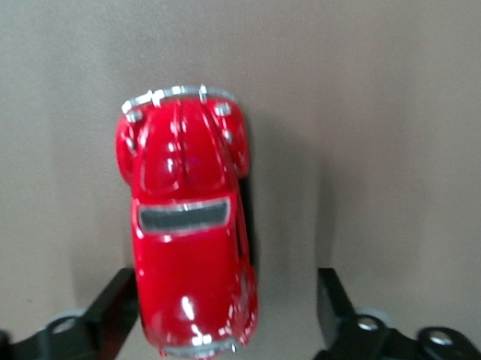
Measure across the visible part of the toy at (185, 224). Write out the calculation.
True span ≈ 3.8 cm
Edge pixels: (131, 233), (243, 216)
Span in pixels = √((243 − 131)² + (233 − 216)²) = 113 px
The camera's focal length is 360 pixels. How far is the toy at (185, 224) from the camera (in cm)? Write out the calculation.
Distance = focal length × true span ÷ span in pixels = 360 × 3.8 ÷ 113 = 12.1 cm
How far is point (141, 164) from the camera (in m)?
0.119
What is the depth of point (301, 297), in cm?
14.8
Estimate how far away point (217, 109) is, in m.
0.124
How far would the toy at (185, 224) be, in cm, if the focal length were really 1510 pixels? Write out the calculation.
Distance = focal length × true span ÷ span in pixels = 1510 × 3.8 ÷ 113 = 50.8 cm
